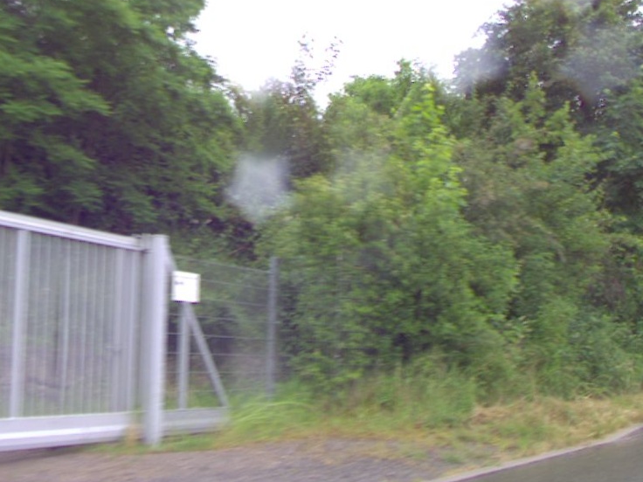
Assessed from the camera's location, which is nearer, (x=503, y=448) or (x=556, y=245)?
(x=503, y=448)

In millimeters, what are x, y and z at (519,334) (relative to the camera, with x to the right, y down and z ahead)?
(2461, 1179, 12056)

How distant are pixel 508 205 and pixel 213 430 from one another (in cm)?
672

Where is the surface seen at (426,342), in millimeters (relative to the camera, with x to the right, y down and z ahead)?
(1339, 1315, 12133)

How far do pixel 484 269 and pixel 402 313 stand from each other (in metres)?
1.29

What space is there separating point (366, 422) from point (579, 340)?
4.88 metres

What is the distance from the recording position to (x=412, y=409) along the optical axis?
10391 millimetres

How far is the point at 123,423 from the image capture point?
858cm

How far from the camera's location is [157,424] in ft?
28.7

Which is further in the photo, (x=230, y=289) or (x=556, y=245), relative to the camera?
(x=230, y=289)

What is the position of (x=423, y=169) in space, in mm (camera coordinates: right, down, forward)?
(1265, -889, 12142)

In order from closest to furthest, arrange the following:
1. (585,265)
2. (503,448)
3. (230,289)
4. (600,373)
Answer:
(503,448) → (600,373) → (585,265) → (230,289)

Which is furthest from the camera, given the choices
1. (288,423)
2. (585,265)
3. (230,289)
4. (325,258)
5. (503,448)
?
(230,289)

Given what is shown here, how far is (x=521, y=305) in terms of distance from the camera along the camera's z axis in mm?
13187

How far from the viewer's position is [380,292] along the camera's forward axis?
38.1 ft

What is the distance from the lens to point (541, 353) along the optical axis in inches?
497

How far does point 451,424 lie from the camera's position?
408 inches

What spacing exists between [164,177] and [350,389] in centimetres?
870

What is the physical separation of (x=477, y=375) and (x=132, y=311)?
4.33 metres

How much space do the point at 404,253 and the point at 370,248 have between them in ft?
1.35

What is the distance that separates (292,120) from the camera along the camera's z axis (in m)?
24.3

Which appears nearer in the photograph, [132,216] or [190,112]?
[190,112]

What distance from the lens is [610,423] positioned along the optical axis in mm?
10948
